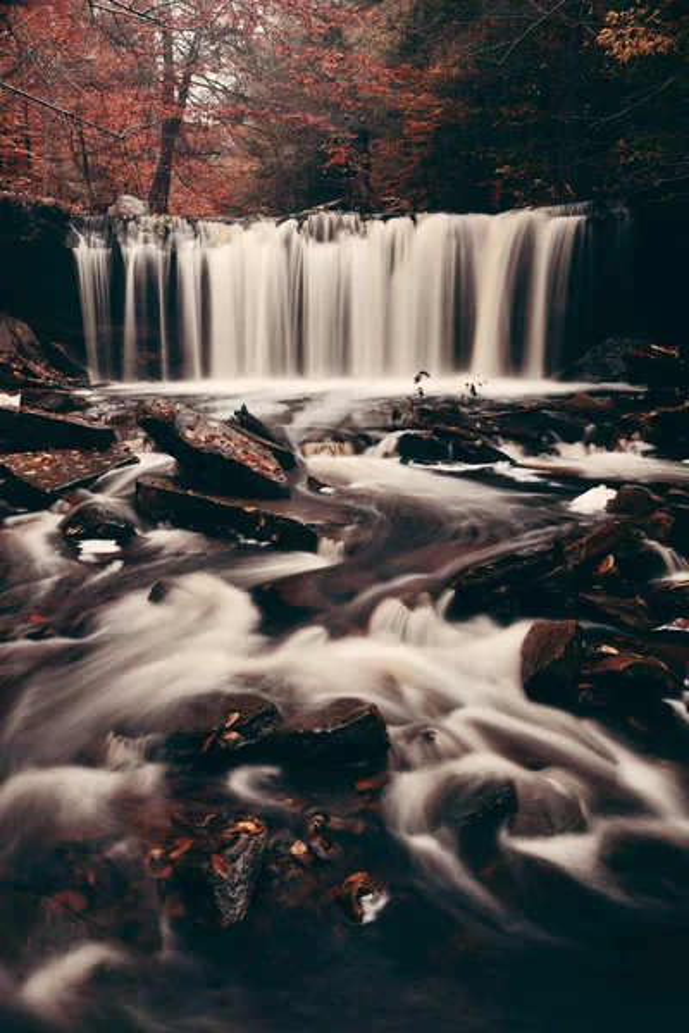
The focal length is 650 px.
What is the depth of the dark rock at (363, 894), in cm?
267.4
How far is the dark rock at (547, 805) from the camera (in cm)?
315.4
